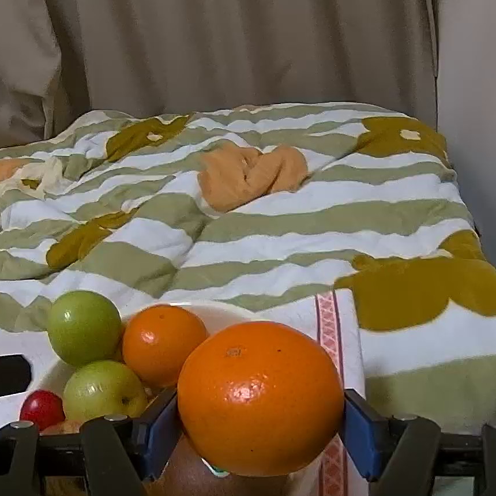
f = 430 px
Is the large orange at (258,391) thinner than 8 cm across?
Yes
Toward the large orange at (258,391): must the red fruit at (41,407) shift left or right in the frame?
Right
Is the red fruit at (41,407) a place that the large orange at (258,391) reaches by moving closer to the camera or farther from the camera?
Farther
